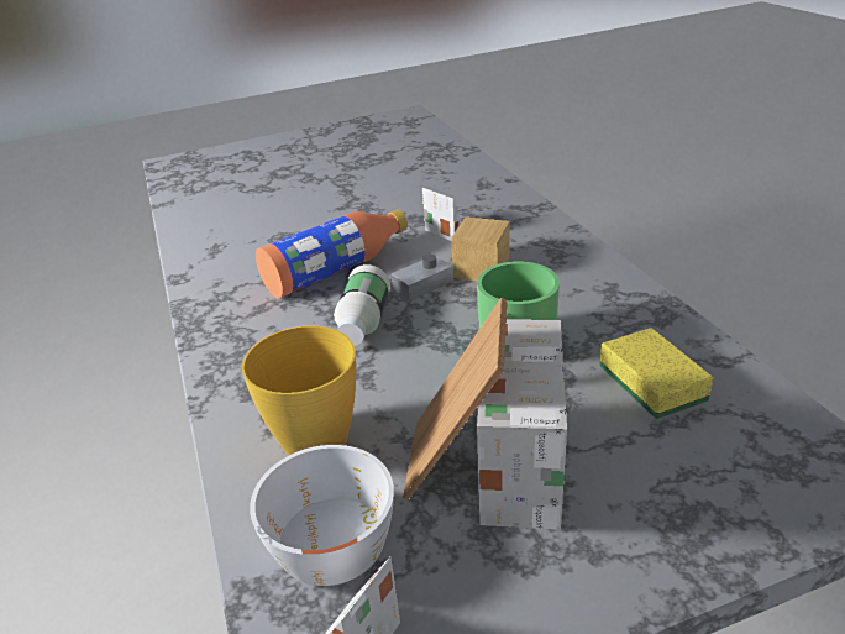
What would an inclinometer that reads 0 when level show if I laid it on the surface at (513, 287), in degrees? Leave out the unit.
88
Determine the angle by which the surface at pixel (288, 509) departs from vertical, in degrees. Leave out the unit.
17
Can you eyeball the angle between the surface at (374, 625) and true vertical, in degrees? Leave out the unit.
0
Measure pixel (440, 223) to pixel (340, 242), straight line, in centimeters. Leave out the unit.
16.1
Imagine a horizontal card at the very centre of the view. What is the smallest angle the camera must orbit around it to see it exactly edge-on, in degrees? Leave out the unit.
34
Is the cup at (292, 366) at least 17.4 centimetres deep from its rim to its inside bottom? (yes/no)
no
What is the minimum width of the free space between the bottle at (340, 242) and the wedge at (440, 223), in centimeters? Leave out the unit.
4.2
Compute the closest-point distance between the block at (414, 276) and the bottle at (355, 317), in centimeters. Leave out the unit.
1.8
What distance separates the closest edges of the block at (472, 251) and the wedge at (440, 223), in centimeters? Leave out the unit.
4.3
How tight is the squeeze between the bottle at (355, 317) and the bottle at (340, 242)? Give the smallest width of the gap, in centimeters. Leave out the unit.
4.7
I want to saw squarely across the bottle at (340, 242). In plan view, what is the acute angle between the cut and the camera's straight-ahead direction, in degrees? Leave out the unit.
38
